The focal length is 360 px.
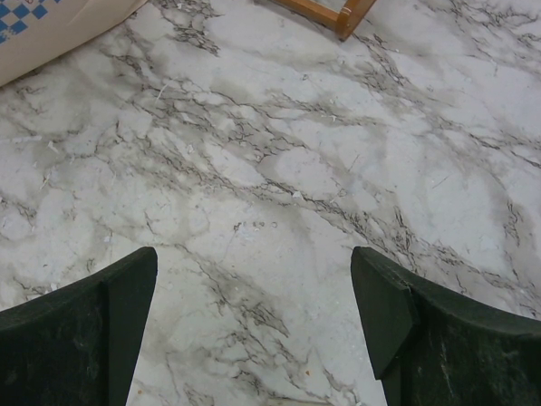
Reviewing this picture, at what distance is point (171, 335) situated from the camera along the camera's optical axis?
32.0 centimetres

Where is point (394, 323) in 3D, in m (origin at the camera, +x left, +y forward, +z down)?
(-0.036, 0.101, 0.034)

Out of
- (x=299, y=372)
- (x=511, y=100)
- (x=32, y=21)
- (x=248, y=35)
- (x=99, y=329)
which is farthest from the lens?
(x=248, y=35)

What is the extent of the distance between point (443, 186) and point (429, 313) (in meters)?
0.290

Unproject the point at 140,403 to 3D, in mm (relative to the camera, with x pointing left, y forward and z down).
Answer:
(113, 306, 176)

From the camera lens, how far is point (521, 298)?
0.304 m

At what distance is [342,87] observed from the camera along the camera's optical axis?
14.94 inches

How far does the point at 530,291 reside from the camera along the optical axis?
305 mm

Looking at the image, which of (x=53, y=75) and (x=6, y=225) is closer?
(x=6, y=225)

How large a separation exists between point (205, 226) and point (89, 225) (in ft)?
0.396

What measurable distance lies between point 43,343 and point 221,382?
0.875 ft

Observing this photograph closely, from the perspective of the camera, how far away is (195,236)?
0.346m

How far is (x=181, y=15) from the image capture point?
42.8 centimetres

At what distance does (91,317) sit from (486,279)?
32.5 centimetres

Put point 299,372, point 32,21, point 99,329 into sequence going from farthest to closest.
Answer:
point 32,21, point 299,372, point 99,329

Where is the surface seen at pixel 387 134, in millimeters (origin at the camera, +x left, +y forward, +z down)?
(-118, 360, -69)

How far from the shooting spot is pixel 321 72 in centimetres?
38.7

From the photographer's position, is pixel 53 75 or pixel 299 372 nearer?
pixel 299 372

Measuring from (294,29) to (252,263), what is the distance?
268mm

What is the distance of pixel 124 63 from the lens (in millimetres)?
414

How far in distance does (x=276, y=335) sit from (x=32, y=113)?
0.367m

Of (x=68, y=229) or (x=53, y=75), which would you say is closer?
(x=68, y=229)

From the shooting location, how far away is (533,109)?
0.354m
